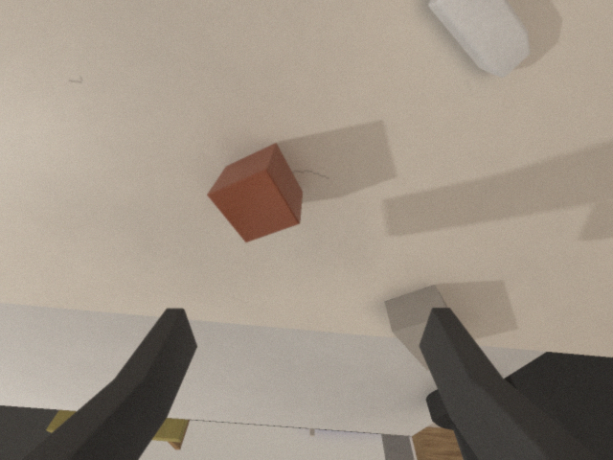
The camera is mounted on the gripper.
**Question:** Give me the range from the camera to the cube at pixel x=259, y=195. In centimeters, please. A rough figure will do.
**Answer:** 9

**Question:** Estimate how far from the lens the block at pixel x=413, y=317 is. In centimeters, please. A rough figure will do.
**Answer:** 14

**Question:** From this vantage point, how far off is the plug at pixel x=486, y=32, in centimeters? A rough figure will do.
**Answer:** 7

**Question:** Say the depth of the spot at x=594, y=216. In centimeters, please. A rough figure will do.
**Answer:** 12

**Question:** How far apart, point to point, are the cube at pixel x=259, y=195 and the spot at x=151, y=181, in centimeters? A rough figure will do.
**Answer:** 6

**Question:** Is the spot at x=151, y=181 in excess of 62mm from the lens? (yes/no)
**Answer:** Yes.

